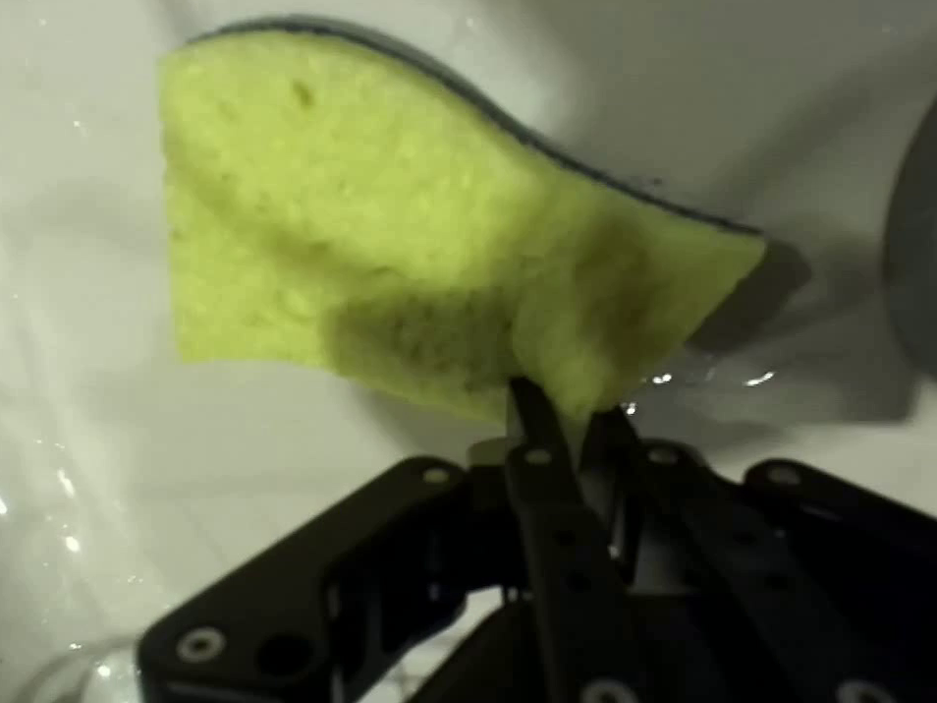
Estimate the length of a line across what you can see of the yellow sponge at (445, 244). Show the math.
Actual span ~ 7.2 cm
Edge pixels: (411, 402), (478, 93)
Apparent span = sqrt((478 - 411)**2 + (402 - 93)**2) = 316 px
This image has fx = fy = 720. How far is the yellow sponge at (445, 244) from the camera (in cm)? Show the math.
Depth = focal length * actual span / apparent span = 720 * 7.2 / 316 = 16.4 cm
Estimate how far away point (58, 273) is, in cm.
19.7
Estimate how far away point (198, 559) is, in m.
0.24
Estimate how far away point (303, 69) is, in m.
0.14
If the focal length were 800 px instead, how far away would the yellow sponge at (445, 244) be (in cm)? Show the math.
Depth = focal length * actual span / apparent span = 800 * 7.2 / 316 = 18.2 cm
